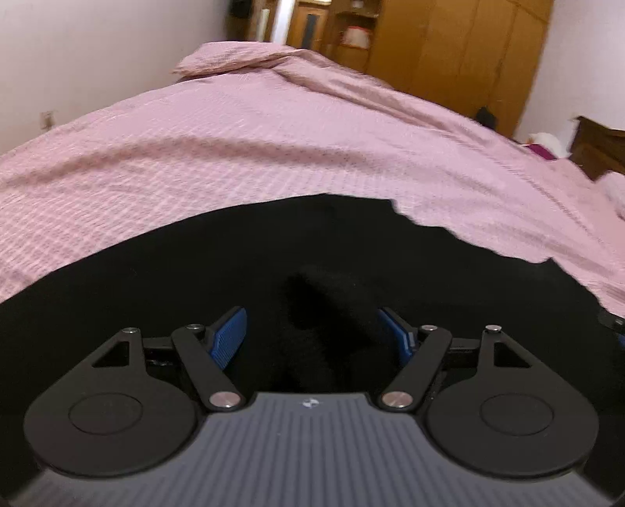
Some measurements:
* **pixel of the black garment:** (234, 265)
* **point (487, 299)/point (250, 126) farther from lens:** Point (250, 126)
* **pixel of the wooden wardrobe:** (449, 46)
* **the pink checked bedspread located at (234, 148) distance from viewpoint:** 31.3 cm
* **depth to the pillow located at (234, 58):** 76.1 cm
